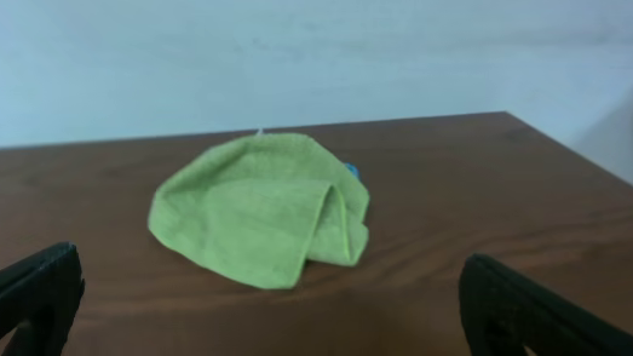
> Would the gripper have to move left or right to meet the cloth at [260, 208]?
My answer: left.
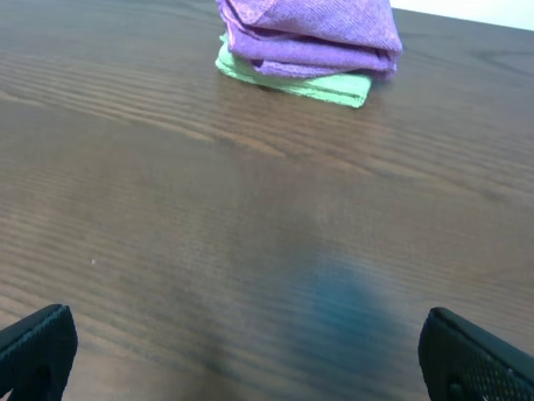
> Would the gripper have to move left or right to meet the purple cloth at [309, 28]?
My answer: right.
